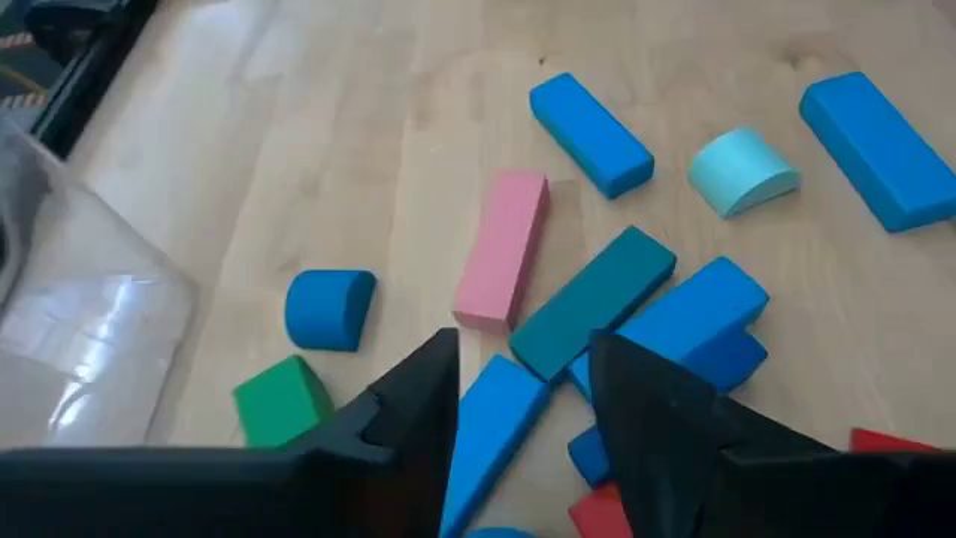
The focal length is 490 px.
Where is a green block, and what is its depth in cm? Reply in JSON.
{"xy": [616, 283], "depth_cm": 19.0}
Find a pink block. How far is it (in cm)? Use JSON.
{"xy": [489, 292], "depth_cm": 20.0}
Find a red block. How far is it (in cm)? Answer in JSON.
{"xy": [608, 516], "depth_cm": 14.7}
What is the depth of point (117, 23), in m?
0.384
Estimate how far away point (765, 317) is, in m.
0.185
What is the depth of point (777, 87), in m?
0.239
